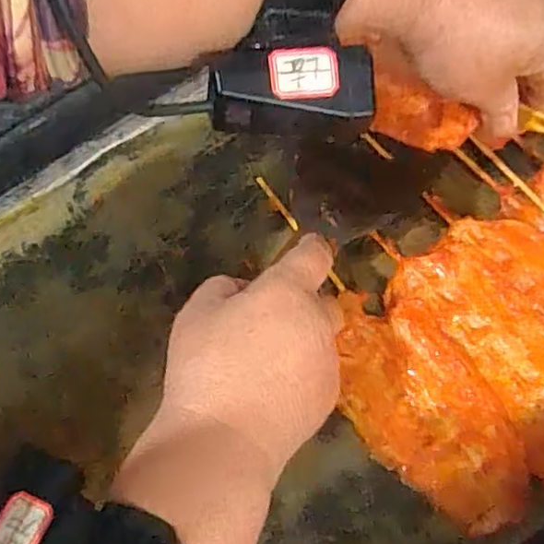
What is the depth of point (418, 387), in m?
0.37
